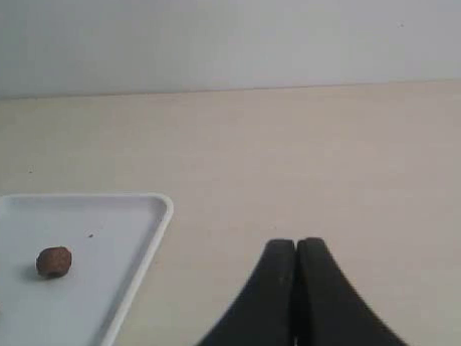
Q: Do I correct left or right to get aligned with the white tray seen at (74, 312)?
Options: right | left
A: left
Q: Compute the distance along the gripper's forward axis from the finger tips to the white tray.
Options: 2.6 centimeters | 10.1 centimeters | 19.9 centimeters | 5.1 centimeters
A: 19.9 centimeters
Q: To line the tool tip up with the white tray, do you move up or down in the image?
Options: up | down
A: down
